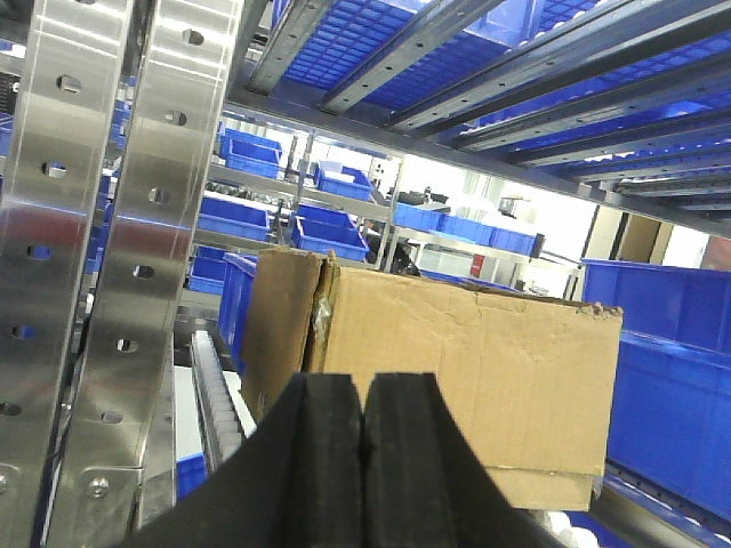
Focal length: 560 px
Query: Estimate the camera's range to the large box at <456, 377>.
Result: About 50 cm.
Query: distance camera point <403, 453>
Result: About 8 cm.
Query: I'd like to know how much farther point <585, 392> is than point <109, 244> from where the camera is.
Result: About 21 cm.
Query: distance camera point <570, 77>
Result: About 77 cm.
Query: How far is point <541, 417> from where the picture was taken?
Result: About 53 cm.
